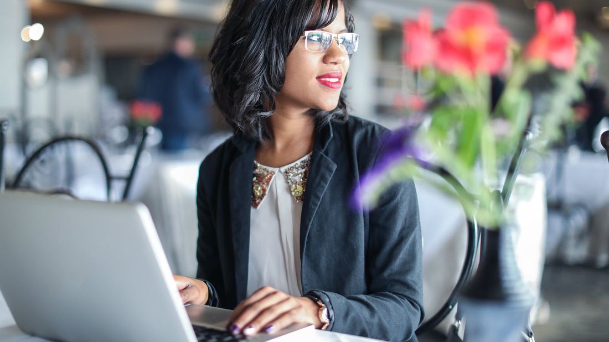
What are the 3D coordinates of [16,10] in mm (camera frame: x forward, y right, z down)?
(7031, -3128, -1743)

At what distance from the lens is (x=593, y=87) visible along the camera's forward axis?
577cm

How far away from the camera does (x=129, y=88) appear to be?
47.5 feet

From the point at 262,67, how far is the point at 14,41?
6614mm

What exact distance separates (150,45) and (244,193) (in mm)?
13318

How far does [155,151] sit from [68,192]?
283 cm

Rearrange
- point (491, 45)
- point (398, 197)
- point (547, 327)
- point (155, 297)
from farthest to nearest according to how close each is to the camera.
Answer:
point (547, 327), point (398, 197), point (155, 297), point (491, 45)

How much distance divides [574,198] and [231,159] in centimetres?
374

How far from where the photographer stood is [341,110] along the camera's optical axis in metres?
1.29

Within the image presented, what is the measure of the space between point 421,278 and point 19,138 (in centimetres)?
452

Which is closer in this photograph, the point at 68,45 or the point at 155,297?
the point at 155,297

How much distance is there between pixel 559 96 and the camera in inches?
22.2

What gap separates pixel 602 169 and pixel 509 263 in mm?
4200

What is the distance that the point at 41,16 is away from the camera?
1209cm

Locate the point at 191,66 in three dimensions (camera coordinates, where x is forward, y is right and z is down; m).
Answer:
(6.41, -1.12, -1.04)

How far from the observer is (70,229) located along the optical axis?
2.24 ft

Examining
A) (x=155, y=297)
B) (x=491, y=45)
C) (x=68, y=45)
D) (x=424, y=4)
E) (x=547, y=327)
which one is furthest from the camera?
(x=424, y=4)

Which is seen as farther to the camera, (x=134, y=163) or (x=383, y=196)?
(x=134, y=163)

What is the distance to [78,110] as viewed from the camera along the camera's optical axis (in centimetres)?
771

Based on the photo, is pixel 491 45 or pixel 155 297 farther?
pixel 155 297

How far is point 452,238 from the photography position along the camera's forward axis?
5.98 feet

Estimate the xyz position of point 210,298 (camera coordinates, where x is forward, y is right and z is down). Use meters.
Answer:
(1.19, -0.17, 0.23)

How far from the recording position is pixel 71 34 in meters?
9.79
